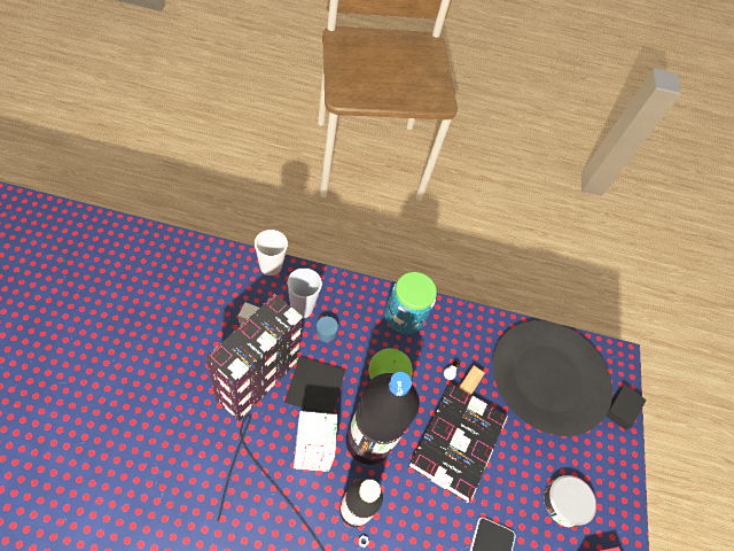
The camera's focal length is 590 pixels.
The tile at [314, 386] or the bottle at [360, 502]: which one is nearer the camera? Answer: Going with the bottle.
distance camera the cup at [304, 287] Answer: The depth is 119.3 cm.
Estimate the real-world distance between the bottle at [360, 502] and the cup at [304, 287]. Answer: ~45.3 cm
